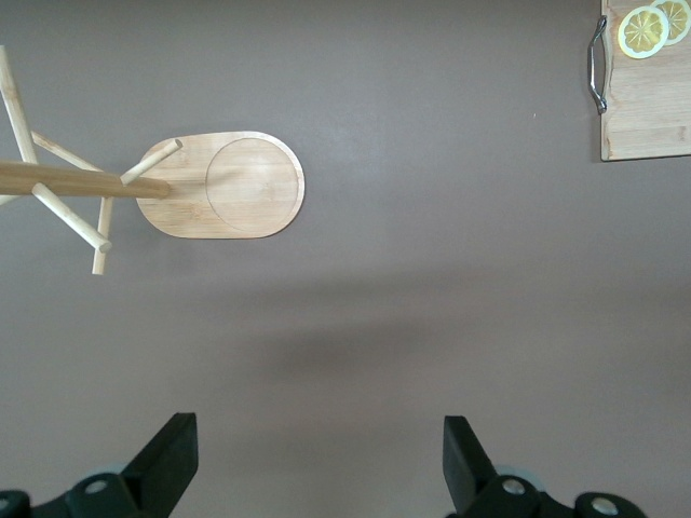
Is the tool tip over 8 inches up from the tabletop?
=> yep
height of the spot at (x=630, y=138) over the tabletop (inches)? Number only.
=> 0.7
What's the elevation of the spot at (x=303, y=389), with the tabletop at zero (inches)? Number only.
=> 0.0
